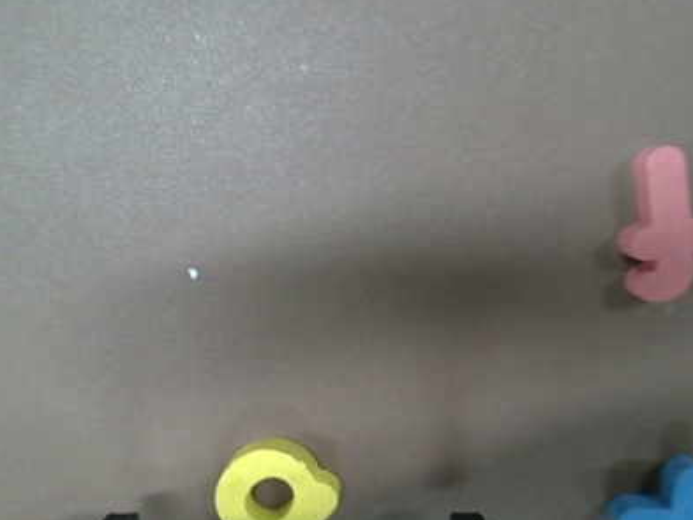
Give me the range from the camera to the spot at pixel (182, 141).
153 mm from the camera.
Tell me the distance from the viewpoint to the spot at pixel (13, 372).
It's roughly 159 mm from the lens.
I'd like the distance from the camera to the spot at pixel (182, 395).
Approximately 159 mm.
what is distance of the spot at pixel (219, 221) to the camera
155 mm from the camera.
